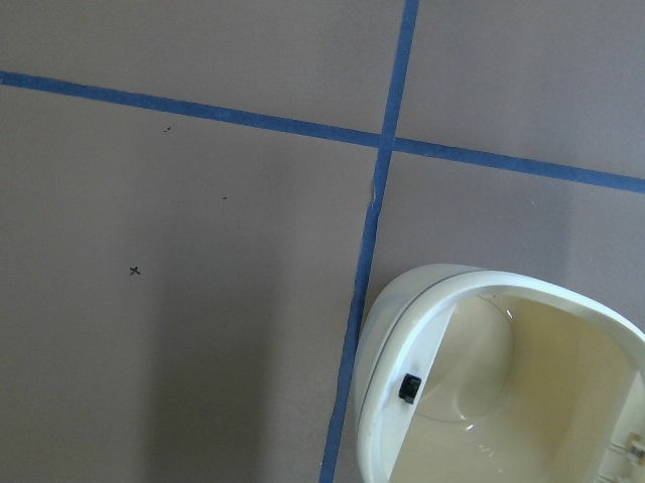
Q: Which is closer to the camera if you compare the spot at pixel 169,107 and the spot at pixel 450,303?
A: The spot at pixel 450,303.
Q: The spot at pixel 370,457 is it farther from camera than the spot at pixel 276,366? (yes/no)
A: No.
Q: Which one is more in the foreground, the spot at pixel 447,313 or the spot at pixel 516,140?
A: The spot at pixel 447,313.
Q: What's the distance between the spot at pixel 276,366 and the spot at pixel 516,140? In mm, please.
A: 244 millimetres.
